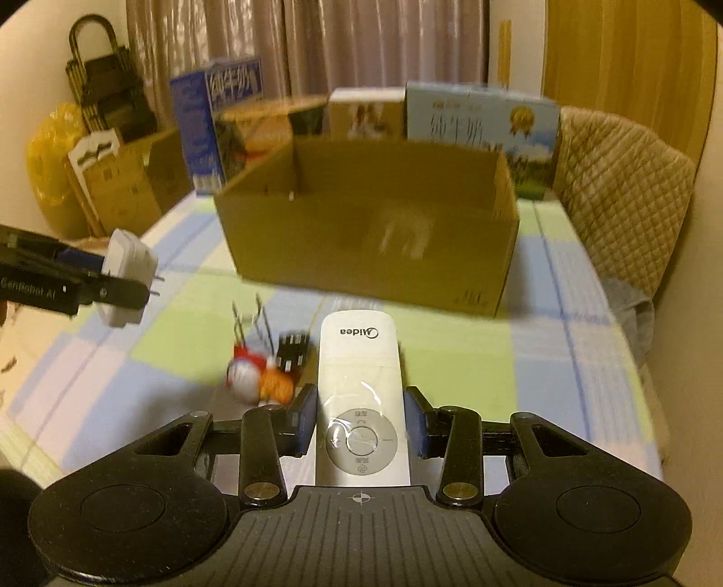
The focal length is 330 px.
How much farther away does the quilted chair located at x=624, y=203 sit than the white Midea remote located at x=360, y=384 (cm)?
42.5 centimetres.
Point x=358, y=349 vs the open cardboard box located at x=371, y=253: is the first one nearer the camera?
Yes.
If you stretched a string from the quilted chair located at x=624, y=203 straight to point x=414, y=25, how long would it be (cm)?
109.8 centimetres.
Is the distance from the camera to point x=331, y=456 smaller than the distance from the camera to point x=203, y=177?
Yes.
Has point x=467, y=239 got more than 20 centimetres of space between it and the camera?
Yes.
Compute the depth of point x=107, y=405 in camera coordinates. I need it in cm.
29.3 centimetres.
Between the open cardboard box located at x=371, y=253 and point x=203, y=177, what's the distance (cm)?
48.8 centimetres.
